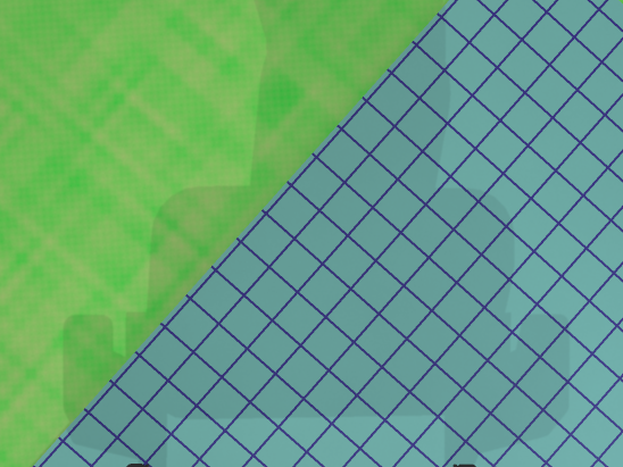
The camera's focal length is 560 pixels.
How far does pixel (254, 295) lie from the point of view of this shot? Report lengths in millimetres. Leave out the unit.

157

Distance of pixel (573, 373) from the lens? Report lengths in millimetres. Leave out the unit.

160

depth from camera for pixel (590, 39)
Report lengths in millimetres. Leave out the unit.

160

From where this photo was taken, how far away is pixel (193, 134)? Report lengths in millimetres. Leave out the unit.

158

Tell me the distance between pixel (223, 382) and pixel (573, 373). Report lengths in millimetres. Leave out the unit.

99

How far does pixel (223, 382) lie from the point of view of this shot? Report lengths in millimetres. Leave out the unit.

157

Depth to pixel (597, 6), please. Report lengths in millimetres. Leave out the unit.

160

